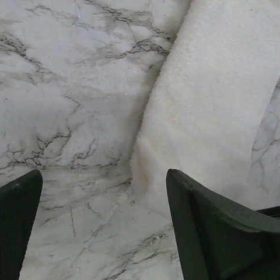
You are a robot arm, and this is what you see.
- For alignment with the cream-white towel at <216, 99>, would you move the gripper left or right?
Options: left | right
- right
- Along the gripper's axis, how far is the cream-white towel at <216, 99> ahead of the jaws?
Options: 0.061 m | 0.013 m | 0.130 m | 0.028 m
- 0.130 m
